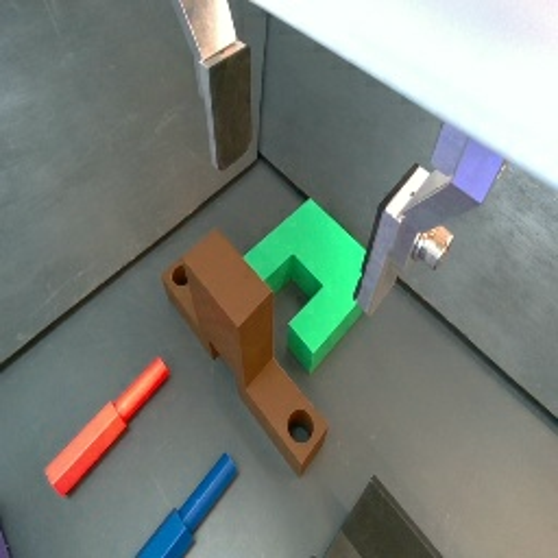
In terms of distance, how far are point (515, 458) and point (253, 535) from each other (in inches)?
8.41

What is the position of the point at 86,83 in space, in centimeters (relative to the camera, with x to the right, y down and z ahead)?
(-17.7, -14.1, 32.2)

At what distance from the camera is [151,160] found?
14.22 inches

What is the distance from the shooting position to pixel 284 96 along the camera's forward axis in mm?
415

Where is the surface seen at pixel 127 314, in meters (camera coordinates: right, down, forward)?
(-0.142, 0.025, 0.333)

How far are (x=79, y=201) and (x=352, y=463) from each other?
1.001 ft

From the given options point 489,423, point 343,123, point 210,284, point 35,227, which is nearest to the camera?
point 210,284

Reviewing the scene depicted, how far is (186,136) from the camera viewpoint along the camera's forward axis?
38.1 cm

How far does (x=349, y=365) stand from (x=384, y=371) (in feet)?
0.103

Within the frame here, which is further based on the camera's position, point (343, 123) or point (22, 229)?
point (343, 123)

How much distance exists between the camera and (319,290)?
0.323 m

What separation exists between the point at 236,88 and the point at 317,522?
227 millimetres

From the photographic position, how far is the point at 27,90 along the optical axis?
0.977ft

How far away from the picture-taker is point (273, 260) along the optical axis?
0.327 meters

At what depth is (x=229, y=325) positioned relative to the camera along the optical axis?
0.731ft

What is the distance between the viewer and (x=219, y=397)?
29.5cm

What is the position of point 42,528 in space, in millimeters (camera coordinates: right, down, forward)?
(-169, 136, 248)

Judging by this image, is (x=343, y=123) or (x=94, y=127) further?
(x=343, y=123)

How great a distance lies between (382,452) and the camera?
0.275 m

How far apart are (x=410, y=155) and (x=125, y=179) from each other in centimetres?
28.9

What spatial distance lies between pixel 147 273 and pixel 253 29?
0.258 m

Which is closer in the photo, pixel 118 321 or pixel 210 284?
pixel 210 284

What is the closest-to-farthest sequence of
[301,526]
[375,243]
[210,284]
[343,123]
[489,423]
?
[375,243] < [210,284] < [301,526] < [489,423] < [343,123]
